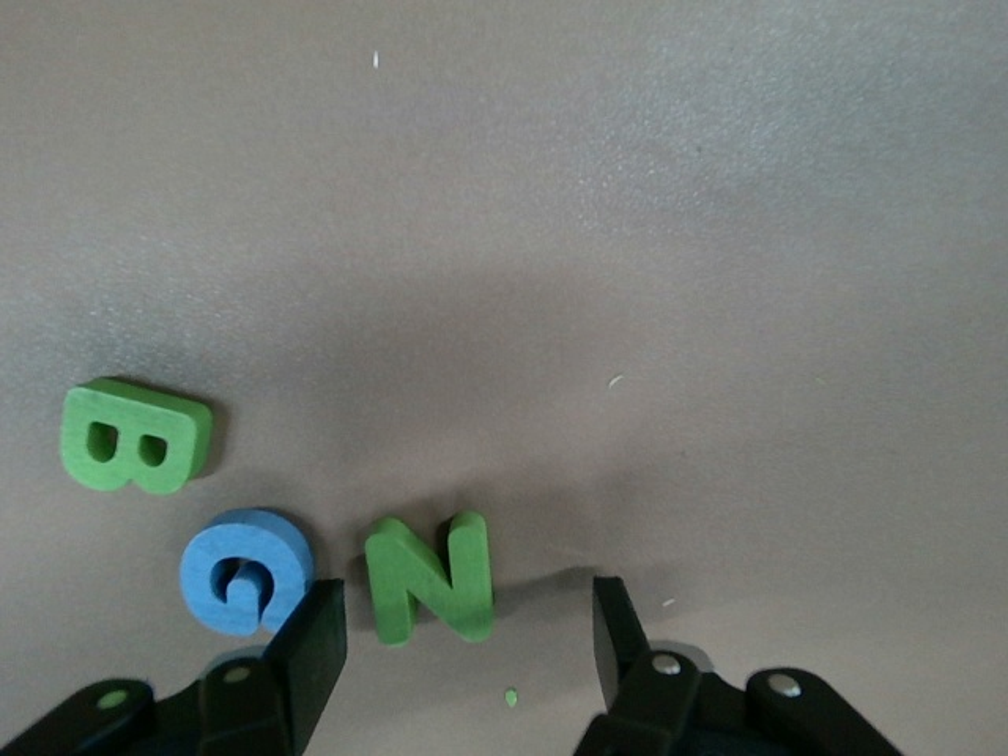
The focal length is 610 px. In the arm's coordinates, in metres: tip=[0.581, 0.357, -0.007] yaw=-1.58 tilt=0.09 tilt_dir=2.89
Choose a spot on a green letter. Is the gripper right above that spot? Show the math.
Green letter: pixel (407, 575)
Where the gripper would land: (467, 602)
Offset right in the image ≈ -0.013 m
Offset up in the image ≈ 0.016 m
Image right, in the arm's axes = (cos(yaw), sin(yaw)) = (cos(-1.58), sin(-1.58)) = (-0.009, -1.000)
Image up, in the arm's axes = (-sin(yaw), cos(yaw)) = (1.000, -0.009)
Move = offset right × image right + offset up × image up = -0.013 × (-0.009, -1.000) + 0.016 × (1.000, -0.009) = (0.016, 0.013) m
Goal = tip + move = (0.581, 0.357) + (0.016, 0.013) = (0.597, 0.370) m
Length of the move = √(0.016² + 0.013²) = 0.021 m
Lined up (within 0.02 m)? 0.021 ≥ 0.02, so no
